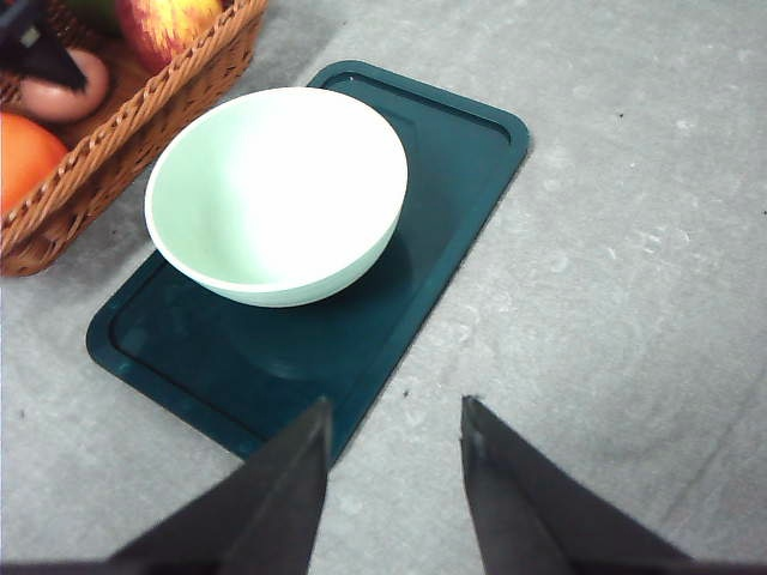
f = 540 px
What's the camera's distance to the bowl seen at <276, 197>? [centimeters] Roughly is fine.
Around 33 centimeters.

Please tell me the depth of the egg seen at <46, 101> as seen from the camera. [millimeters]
The depth is 366 millimeters.

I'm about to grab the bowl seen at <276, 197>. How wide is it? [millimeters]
That'd be about 127 millimeters.

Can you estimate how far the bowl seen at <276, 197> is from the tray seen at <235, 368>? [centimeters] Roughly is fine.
10 centimeters

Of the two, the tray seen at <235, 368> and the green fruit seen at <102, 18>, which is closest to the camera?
The closer one is the tray.

